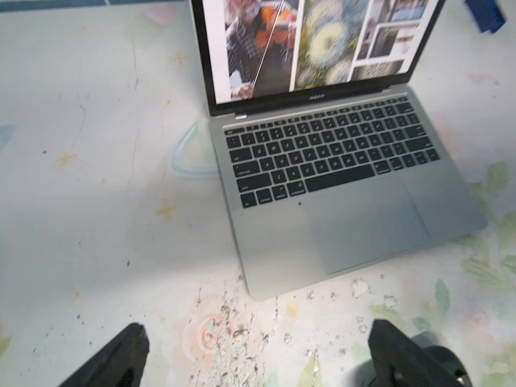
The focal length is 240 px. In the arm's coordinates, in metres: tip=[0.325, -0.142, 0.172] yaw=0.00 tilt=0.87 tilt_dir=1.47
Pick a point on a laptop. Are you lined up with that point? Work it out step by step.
Laptop: at (346, 190)
Where the gripper would land if lowered straight down: (240, 306)
Gap right in the image ≈ 0.127 m
Gap up in the image ≈ 0.122 m
Image right, in the arm's axes = (cos(yaw), sin(yaw)) = (cos(0.00), sin(0.00)) = (1.000, 0.000)
Image up, in the arm's axes = (-sin(yaw), cos(yaw)) = (0.000, 1.000)
Move = gap right × image right + gap up × image up = 0.127 × (1.000, 0.000) + 0.122 × (0.000, 1.000) = (0.127, 0.122) m
New position = tip + move = (0.325, -0.142) + (0.127, 0.122) = (0.452, -0.020) m
Length of the move = √(0.127² + 0.122²) = 0.176 m
Lined up (within 0.02 m)? 0.176 ≥ 0.02, so no
